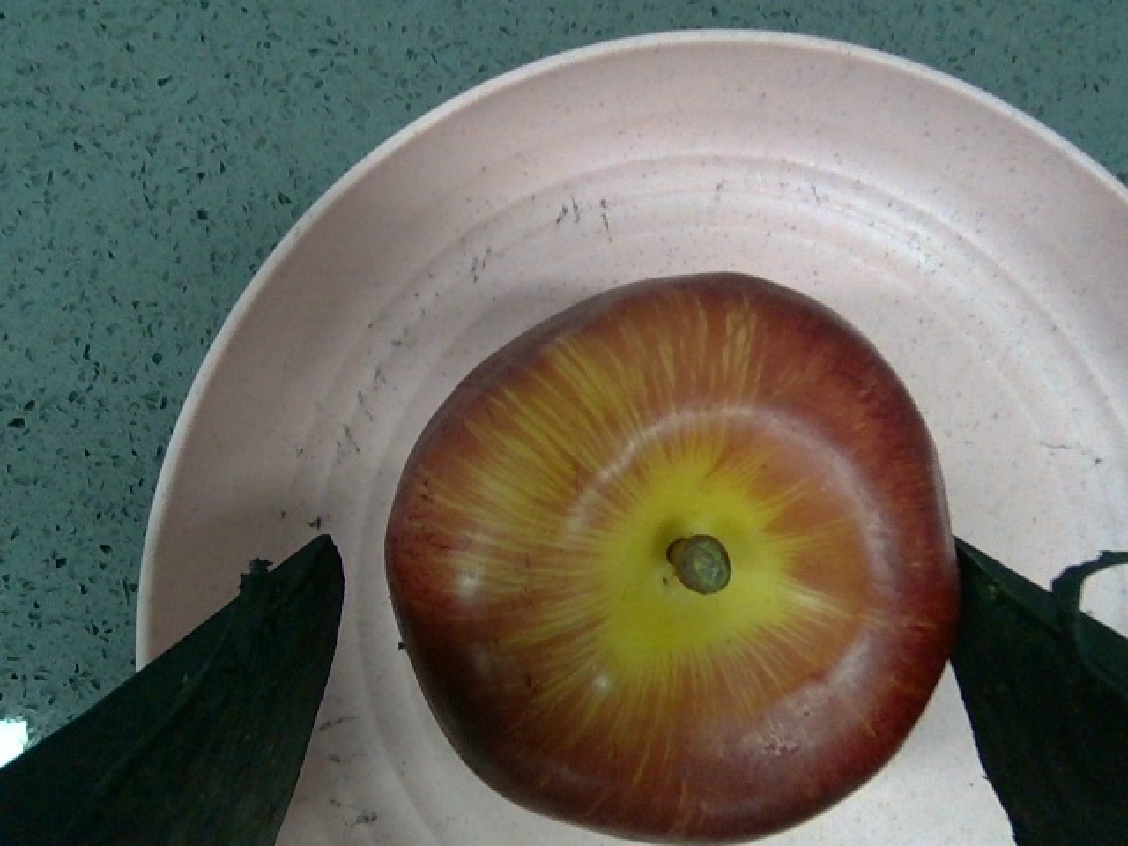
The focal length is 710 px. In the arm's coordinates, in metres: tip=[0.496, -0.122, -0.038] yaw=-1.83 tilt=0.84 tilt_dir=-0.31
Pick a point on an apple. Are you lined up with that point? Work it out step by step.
Apple: pixel (679, 564)
Going straight down, the gripper lands at: (634, 561)
Gap right in the image ≈ 0.001 m
Gap up in the image ≈ -0.004 m
Image right, in the arm's axes = (cos(yaw), sin(yaw)) = (cos(-1.83), sin(-1.83)) = (-0.256, -0.967)
Image up, in the arm's axes = (-sin(yaw), cos(yaw)) = (0.967, -0.256)
Move = gap right · image right + gap up · image up = 0.001 · (-0.256, -0.967) + (-0.004) · (0.967, -0.256) = (-0.004, 0.000) m
New position = tip + move = (0.496, -0.122) + (-0.004, 0.000) = (0.492, -0.122) m
Distance to move = √((-0.004)² + 0.000²) = 0.004 m
Lined up (within 0.02 m)? 0.004 < 0.02, so yes
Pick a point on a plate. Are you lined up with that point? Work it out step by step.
Plate: pixel (531, 231)
Going straight down, the gripper lands at: (634, 561)
Gap right in the image ≈ -0.016 m
Gap up in the image ≈ 0.072 m
Image right, in the arm's axes = (cos(yaw), sin(yaw)) = (cos(-1.83), sin(-1.83)) = (-0.256, -0.967)
Image up, in the arm's axes = (-sin(yaw), cos(yaw)) = (0.967, -0.256)
Move = gap right · image right + gap up · image up = -0.016 · (-0.256, -0.967) + 0.072 · (0.967, -0.256) = (0.074, -0.003) m
New position = tip + move = (0.496, -0.122) + (0.074, -0.003) = (0.570, -0.125) m
Distance to move = √(0.074² + (-0.003)²) = 0.074 m
Lined up (within 0.02 m)? 0.074 ≥ 0.02, so no
